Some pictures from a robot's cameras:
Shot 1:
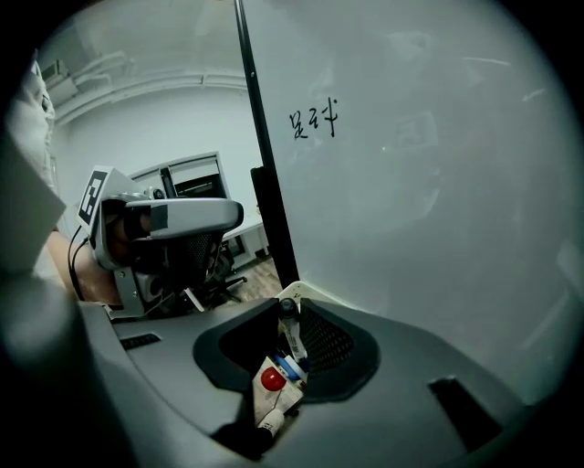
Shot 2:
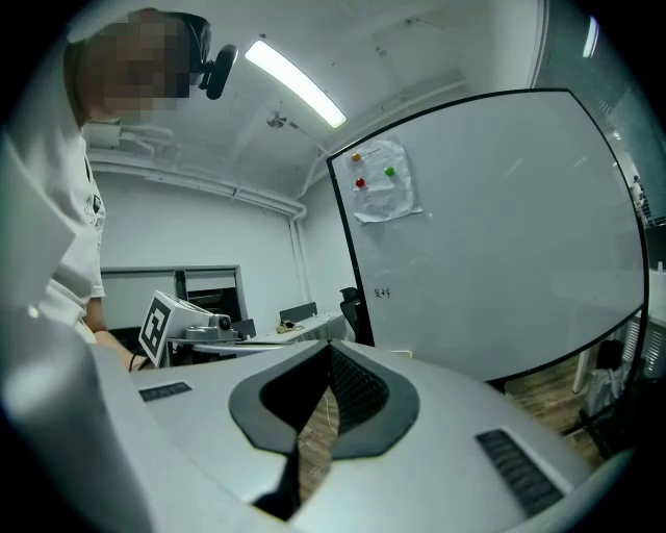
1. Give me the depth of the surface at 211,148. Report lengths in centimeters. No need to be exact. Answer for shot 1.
163 cm
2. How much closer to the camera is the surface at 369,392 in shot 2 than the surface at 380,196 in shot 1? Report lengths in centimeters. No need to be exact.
2 cm
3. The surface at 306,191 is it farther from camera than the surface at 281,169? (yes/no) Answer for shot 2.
Yes
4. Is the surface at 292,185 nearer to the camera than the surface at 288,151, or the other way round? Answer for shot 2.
The surface at 288,151
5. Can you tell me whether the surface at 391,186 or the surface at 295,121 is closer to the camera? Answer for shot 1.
The surface at 391,186
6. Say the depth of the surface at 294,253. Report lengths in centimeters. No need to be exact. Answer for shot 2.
297 cm
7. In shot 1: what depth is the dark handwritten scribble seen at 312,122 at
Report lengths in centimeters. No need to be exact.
9 cm
